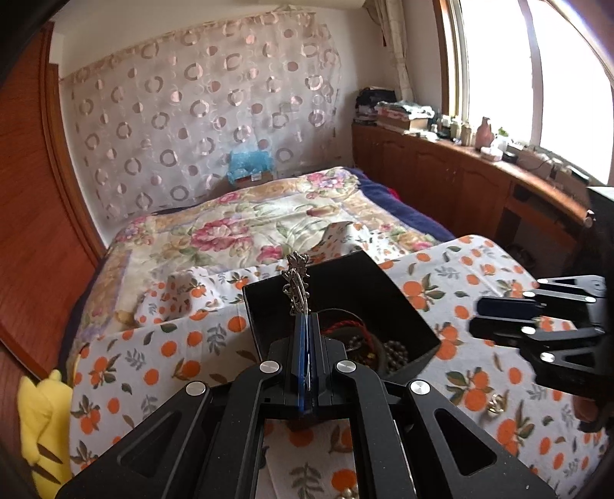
Query: Estimate the true distance between the spot at pixel (x=217, y=348) and the spot at pixel (x=256, y=300). Report lengths in meters.
Result: About 0.07 m
Query: Find the depth of the spot at pixel (x=289, y=192). Report lengths in meters.
Result: About 1.21 m
Query: Depth estimate for the spot at pixel (x=483, y=253), please. Report lengths in meters.
Result: About 0.30 m
Query: Estimate how far from the lens the spot at pixel (x=113, y=270) is. Report lengths in meters.
Result: About 0.75 m
Query: distance camera the spot at pixel (x=241, y=83)
Report lengths in meters.
Result: About 1.40 m
Query: Estimate the distance that separates the spot at pixel (x=113, y=270) and the spot at pixel (x=483, y=253). Report lengths in meters.
Result: About 1.19 m
Query: Camera-to-spot at pixel (x=273, y=123) range? Report lengths in meters.
Result: About 1.69 m
